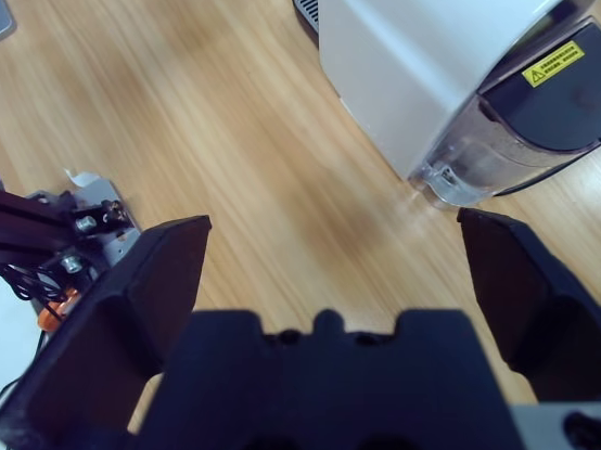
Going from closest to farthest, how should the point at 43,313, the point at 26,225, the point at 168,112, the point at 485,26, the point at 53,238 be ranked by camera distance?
the point at 485,26
the point at 26,225
the point at 53,238
the point at 43,313
the point at 168,112

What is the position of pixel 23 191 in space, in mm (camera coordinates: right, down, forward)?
(-311, -38, 383)

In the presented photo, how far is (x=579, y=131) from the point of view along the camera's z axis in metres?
0.182

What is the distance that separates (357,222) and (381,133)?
9.6 centimetres

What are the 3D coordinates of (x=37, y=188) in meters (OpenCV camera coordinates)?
(-0.294, -0.041, 0.383)

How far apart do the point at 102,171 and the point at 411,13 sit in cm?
35.0

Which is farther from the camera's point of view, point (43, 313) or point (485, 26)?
point (43, 313)

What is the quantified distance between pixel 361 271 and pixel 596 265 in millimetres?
256

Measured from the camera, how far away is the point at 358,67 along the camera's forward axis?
0.987 feet

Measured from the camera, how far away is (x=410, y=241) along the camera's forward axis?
0.341 metres

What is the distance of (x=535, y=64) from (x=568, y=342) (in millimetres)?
201

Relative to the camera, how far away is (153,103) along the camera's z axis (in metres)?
0.395

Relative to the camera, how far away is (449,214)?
34.5cm

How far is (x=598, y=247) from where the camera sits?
0.325 meters

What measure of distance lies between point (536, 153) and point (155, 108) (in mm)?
385

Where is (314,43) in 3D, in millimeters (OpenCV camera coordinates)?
(17, -221, 399)

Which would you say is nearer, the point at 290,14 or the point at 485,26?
the point at 485,26

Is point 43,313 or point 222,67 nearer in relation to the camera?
point 43,313

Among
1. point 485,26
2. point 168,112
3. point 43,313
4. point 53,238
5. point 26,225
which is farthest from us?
point 168,112

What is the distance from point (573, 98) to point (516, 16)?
7.1cm

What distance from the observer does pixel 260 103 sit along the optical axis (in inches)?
15.23

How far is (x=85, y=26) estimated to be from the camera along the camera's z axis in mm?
424

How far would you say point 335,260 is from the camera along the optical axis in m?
0.343
